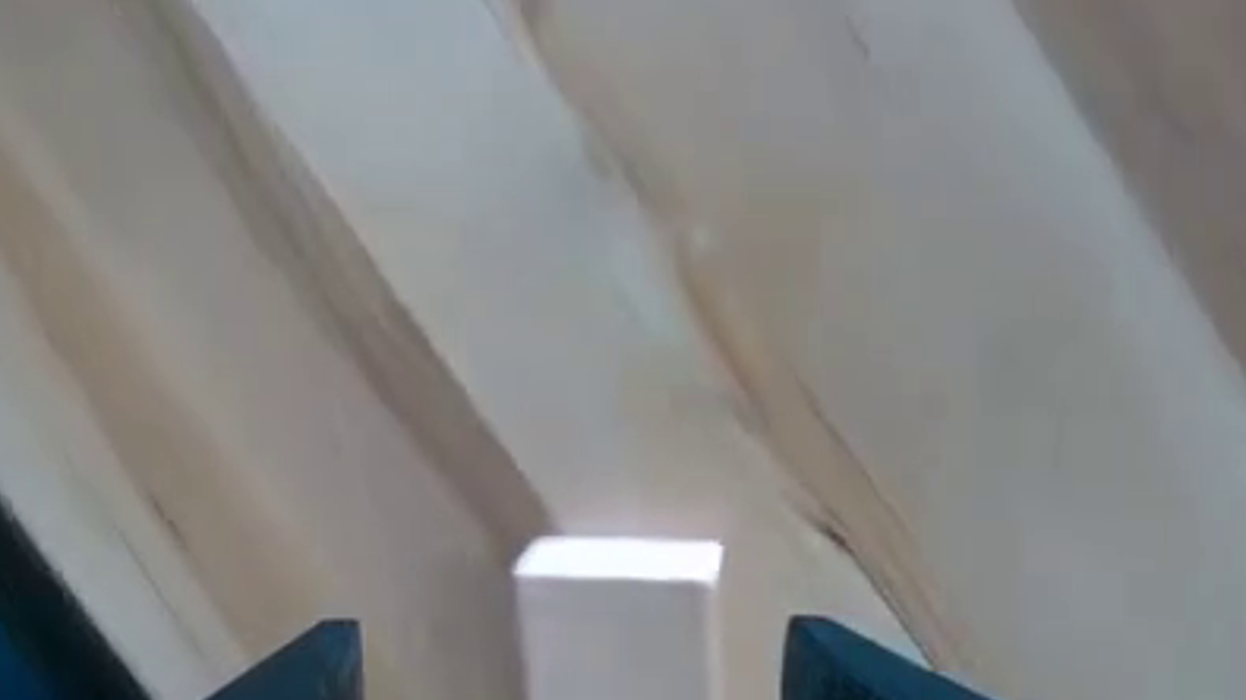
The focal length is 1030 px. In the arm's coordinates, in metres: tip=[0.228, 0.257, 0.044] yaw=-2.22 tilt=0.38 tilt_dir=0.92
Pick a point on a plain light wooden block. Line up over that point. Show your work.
Plain light wooden block: at (610, 591)
Spot straight below the gripper: (684, 497)
Offset right in the picture ≈ -0.008 m
Offset up in the picture ≈ -0.012 m
Picture right, in the arm's axes = (cos(yaw), sin(yaw)) = (cos(-2.22), sin(-2.22)) = (-0.605, -0.797)
Picture up, in the arm's axes = (-sin(yaw), cos(yaw)) = (0.797, -0.605)
Move = offset right * picture right + offset up * picture up = -0.008 * (-0.605, -0.797) + (-0.012) * (0.797, -0.605) = (-0.005, 0.014) m
Goal = tip + move = (0.228, 0.257) + (-0.005, 0.014) = (0.223, 0.271) m
Distance to move = sqrt((-0.005)^2 + 0.014^2) = 0.015 m
Lined up already (within 0.02 m)? 0.015 < 0.02, so yes
